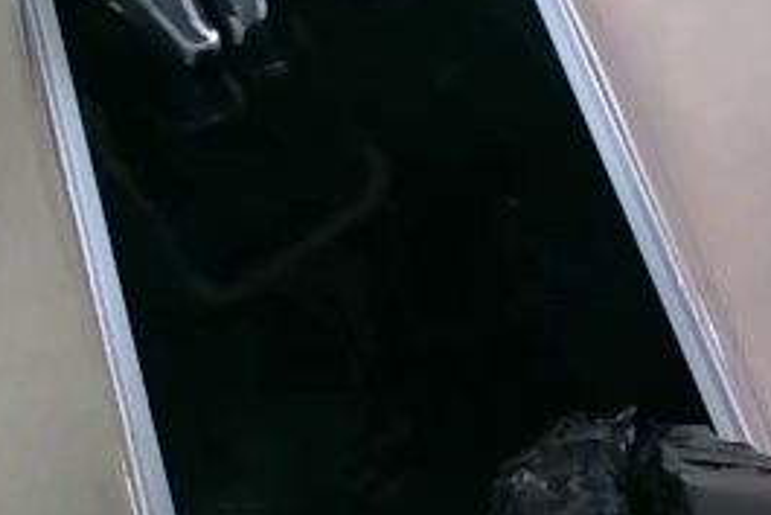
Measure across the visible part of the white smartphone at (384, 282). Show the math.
Actual span: about 6.2 cm
Edge pixels: (107, 356), (659, 210)
Span in pixels = sqrt((659 - 107)^2 + (356 - 210)^2) = 571 px
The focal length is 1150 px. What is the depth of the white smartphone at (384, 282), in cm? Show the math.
Depth = focal length * actual span / span in pixels = 1150 * 6.2 / 571 = 12.5 cm
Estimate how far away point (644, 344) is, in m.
0.121
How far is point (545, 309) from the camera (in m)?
0.121
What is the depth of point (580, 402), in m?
0.118
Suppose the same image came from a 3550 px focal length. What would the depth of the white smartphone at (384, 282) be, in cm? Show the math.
Depth = focal length * actual span / span in pixels = 3550 * 6.2 / 571 = 38.5 cm
